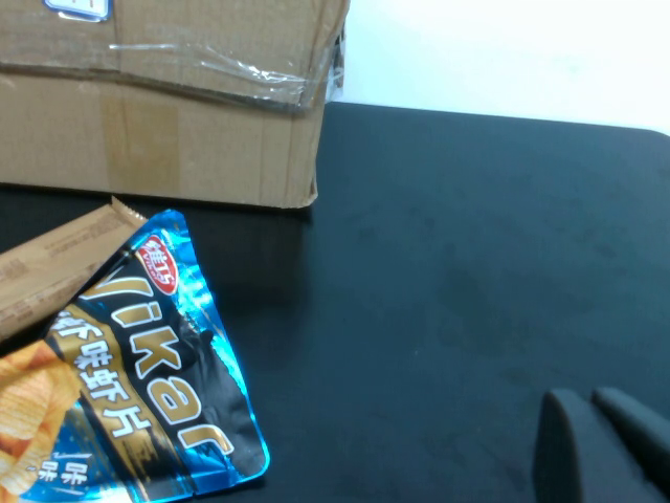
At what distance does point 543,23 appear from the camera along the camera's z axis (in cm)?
58.9

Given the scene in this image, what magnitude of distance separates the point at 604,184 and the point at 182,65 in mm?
346

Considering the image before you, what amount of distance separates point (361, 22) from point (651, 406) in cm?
40.7

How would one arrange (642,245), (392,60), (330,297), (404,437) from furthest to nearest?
(392,60), (642,245), (330,297), (404,437)

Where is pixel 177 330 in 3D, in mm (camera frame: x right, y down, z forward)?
(-62, 30, 262)

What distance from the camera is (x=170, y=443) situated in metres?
0.243

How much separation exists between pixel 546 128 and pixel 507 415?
1.180ft

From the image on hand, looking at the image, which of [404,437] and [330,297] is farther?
[330,297]

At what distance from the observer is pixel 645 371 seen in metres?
0.341

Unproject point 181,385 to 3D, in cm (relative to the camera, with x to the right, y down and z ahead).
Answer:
(-5.9, 5.1, 25.6)

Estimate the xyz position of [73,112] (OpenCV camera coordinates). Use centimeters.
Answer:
(-14.4, -8.3, 36.3)

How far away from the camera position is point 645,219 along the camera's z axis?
0.472 metres

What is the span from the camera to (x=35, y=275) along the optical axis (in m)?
0.309

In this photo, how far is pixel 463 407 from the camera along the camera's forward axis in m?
0.303

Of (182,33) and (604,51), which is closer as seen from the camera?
(182,33)

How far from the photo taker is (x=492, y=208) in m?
0.456

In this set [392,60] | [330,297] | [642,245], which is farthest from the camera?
[392,60]

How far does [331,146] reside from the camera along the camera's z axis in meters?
0.501

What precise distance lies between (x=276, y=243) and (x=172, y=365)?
0.482ft

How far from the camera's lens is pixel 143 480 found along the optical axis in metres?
0.238

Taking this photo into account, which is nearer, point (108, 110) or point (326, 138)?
point (108, 110)

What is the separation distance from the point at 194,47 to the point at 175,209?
11.0 centimetres

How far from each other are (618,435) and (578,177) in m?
0.457
